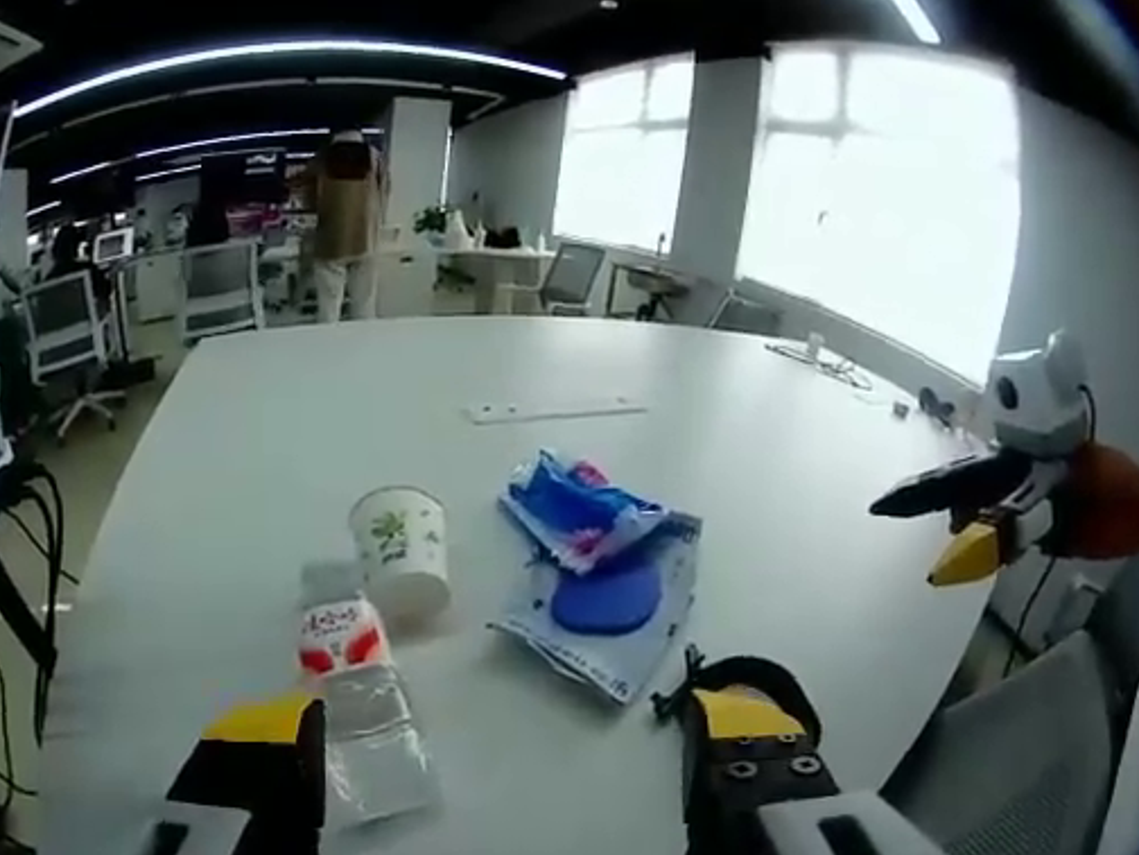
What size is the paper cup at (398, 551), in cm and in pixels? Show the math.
Real span ≈ 9.4 cm
Edges: (394, 486), (403, 620)
Span in the image = √((403 - 394)² + (620 - 486)²) = 134 px
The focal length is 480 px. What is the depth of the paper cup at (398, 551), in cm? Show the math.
Depth = focal length × real span / span in the image = 480 × 9.4 / 134 = 33.7 cm
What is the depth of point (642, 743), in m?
0.250
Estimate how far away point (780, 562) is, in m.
0.412
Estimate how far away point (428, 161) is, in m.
4.821
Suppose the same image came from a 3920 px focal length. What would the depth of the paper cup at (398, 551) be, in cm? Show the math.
Depth = focal length × real span / span in the image = 3920 × 9.4 / 134 = 275.0 cm
